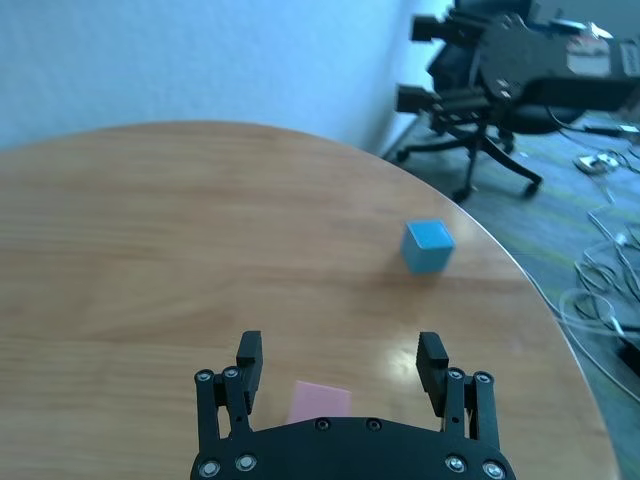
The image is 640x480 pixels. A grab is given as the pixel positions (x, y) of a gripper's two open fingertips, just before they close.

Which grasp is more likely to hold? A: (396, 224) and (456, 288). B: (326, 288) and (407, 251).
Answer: A

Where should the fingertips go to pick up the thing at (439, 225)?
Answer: [[387, 254], [459, 254]]

